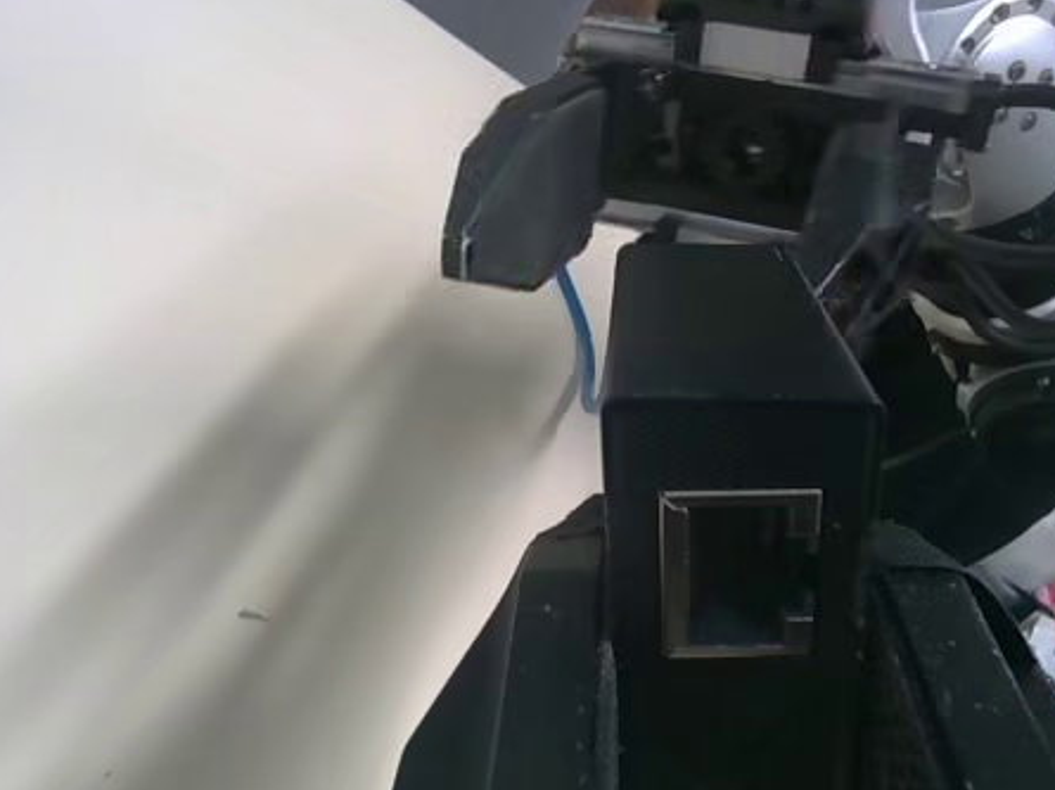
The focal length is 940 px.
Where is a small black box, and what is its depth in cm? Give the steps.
Location: (740, 413)
Edge pixels: (608, 606), (859, 606)
Span in pixels = 859 - 608 = 251 px
Actual span: about 1.9 cm
Distance from the camera = focal length * actual span / span in pixels = 940 * 1.9 / 251 = 7.1 cm
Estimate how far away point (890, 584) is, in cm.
7.9
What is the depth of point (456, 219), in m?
0.124
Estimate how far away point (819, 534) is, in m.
0.071
